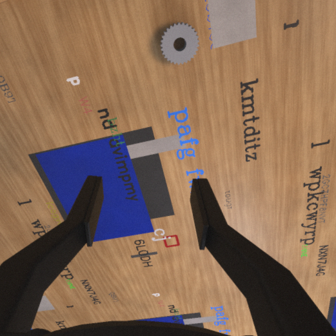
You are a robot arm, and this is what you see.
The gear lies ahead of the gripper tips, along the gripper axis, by 3.9 in.
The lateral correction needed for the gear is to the right.
